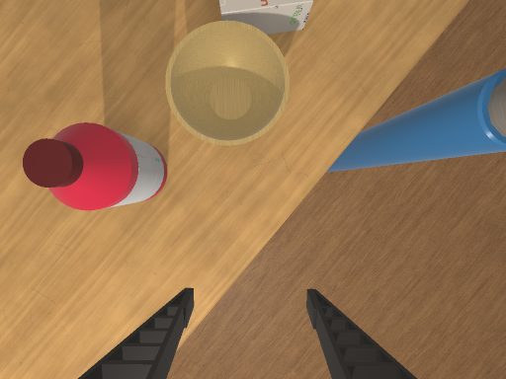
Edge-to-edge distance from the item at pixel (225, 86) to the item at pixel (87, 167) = 1.6 inches
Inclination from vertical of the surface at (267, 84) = 34 deg
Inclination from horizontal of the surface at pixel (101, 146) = 56 deg
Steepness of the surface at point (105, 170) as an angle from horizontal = 56 deg
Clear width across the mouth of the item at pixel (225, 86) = 4.2 inches
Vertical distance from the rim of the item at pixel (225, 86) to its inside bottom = 2.1 inches
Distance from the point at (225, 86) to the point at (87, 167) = 7.3 inches
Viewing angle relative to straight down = 2 deg
